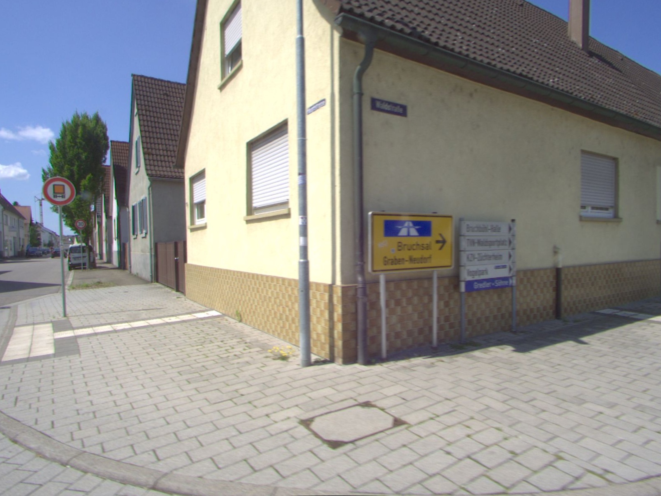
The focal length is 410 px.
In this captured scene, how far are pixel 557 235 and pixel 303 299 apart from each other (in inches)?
202

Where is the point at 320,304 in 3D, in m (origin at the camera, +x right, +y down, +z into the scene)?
(-0.13, 0.68, 5.10)

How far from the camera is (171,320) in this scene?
26.5 ft

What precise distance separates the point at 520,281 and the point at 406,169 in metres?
2.91

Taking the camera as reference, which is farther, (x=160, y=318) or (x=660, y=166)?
(x=660, y=166)

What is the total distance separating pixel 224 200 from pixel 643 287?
953cm

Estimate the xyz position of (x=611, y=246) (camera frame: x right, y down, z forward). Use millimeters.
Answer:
(5889, -25, 8423)

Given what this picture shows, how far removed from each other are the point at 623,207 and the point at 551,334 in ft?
14.2

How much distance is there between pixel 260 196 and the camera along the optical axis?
7130 millimetres

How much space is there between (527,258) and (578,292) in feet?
5.66

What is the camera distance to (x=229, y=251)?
327 inches

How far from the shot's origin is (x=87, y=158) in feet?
85.1

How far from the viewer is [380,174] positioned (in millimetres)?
5074

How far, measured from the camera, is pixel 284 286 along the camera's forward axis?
6083 mm

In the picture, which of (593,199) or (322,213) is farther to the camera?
(593,199)

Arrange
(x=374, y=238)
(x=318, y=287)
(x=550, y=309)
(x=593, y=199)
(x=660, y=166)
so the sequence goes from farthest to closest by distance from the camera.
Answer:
(x=660, y=166) → (x=593, y=199) → (x=550, y=309) → (x=318, y=287) → (x=374, y=238)

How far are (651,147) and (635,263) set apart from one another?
9.27 ft

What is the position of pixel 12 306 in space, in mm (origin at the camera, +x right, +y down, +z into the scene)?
(-8551, 1520, 10998)

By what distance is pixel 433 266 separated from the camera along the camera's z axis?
5.20 metres

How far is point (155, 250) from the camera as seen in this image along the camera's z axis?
1644 centimetres

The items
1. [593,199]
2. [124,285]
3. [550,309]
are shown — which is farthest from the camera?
[124,285]

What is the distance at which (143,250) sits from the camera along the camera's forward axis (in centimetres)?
1892
